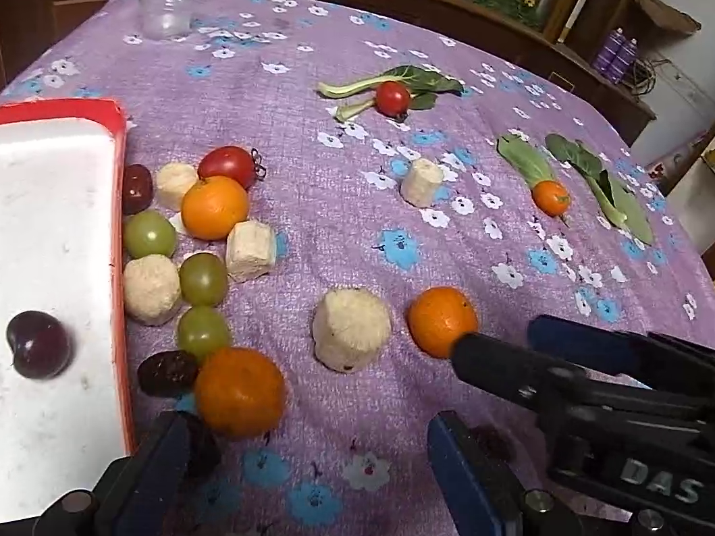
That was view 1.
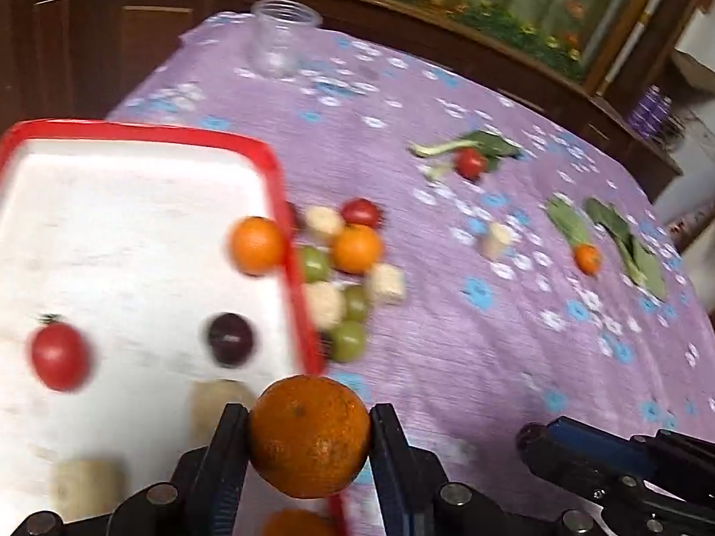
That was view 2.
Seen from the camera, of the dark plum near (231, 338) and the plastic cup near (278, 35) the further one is the plastic cup.
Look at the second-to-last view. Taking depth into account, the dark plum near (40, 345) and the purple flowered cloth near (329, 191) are 0.195 m apart.
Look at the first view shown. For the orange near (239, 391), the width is 0.036 m.
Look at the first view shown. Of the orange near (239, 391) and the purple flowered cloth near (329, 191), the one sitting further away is the purple flowered cloth.
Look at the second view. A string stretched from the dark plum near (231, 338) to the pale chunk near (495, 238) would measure 0.243 m.
